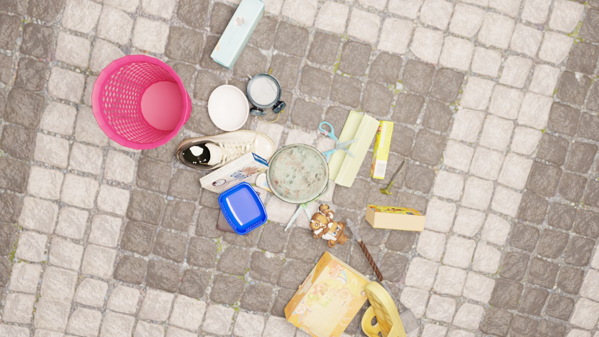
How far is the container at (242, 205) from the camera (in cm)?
106.5
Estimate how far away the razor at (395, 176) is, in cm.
111.3
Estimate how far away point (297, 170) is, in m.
1.036
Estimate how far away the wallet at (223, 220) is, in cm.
110.0
